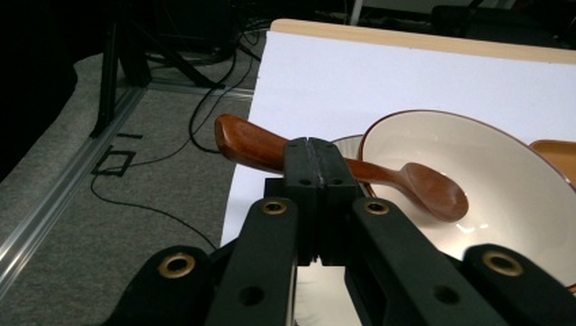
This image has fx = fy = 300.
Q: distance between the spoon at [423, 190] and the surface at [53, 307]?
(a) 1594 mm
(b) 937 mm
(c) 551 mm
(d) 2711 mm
b
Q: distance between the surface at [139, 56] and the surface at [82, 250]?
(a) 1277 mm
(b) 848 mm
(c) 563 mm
b
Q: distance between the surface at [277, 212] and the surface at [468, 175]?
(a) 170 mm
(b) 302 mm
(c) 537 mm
a
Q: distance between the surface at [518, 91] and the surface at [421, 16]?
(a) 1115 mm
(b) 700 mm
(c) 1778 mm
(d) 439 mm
c
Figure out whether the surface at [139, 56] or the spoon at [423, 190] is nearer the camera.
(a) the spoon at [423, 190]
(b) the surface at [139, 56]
a
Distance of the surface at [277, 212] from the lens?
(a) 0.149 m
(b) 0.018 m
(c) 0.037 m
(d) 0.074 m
d
